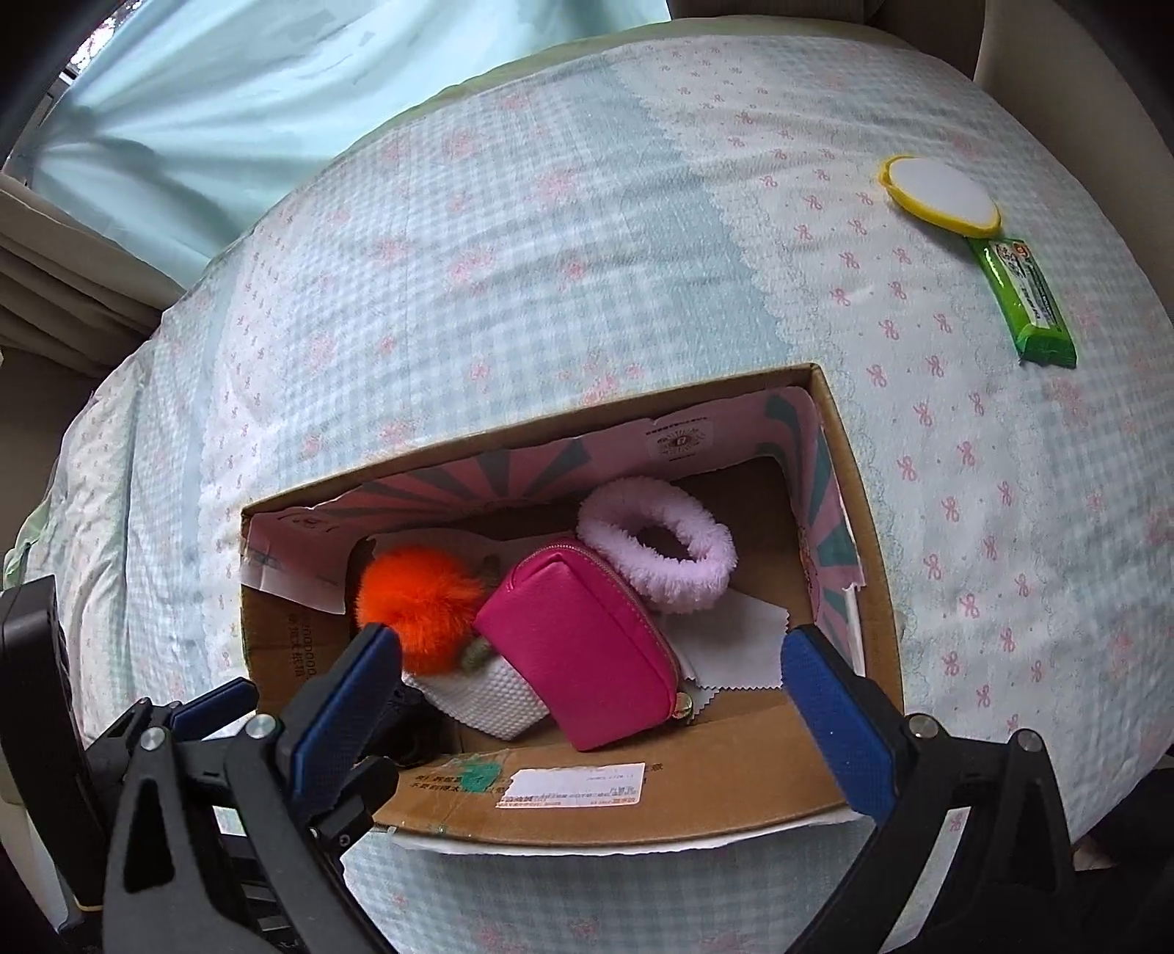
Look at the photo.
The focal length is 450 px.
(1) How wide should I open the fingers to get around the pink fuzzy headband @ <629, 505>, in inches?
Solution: 1.9in
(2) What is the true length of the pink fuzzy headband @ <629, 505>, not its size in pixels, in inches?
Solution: 3.0in
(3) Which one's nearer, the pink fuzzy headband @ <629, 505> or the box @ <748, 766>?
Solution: the box
